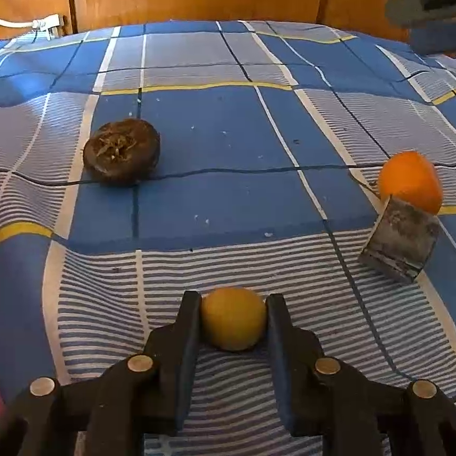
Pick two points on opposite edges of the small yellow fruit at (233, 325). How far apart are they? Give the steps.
Real size: about 2.3 cm
Edges: (233, 287), (233, 351)
Size in pixels = 351 - 287 = 64 px
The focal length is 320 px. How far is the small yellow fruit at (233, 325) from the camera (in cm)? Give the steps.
Depth = focal length * real size / size in pixels = 320 * 2.3 / 64 = 11.5 cm
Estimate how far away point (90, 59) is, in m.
0.284
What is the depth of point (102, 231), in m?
0.147
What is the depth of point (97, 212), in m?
0.154
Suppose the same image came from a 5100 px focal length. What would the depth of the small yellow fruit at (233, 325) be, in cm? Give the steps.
Depth = focal length * real size / size in pixels = 5100 * 2.3 / 64 = 183.3 cm
